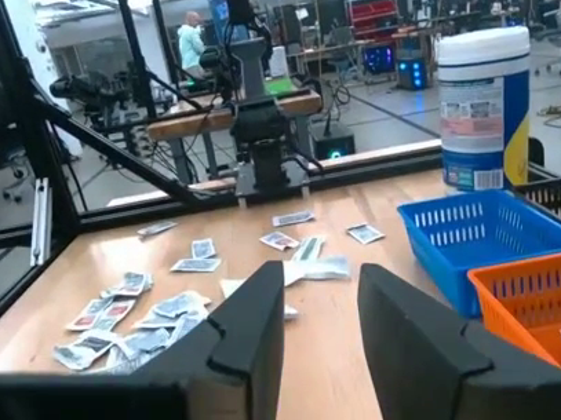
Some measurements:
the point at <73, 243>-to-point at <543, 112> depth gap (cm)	293.1
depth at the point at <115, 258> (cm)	63.5
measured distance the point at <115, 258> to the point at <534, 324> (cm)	52.2
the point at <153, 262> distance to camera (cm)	60.0
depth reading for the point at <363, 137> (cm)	322.5
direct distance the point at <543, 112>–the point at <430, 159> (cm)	356.9
